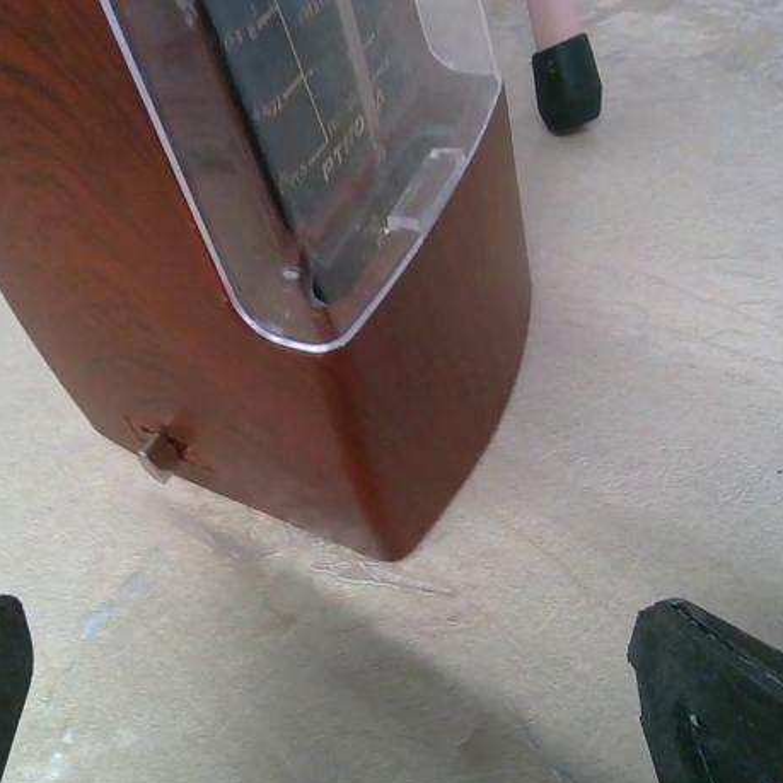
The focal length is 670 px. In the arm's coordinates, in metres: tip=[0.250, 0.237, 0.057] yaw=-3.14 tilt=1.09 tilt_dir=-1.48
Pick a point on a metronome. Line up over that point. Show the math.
Metronome: at (239, 212)
Spot straight below the gripper: (370, 709)
Offset right in the picture ≈ -0.007 m
Offset up in the picture ≈ 0.049 m
Picture right, in the arm's axes = (cos(yaw), sin(yaw)) = (cos(-3.14), sin(-3.14)) = (-1.000, -0.002)
Picture up, in the arm's axes = (-sin(yaw), cos(yaw)) = (0.002, -1.000)
Move = offset right × picture right + offset up × picture up = -0.007 × (-1.000, -0.002) + 0.049 × (0.002, -1.000) = (0.007, -0.049) m
Target = tip + move = (0.250, 0.237) + (0.007, -0.049) = (0.257, 0.188) m
Length of the move = √(0.007² + (-0.049)²) = 0.049 m
Lined up before the move (within 0.02 m)? 0.049 ≥ 0.02, so no
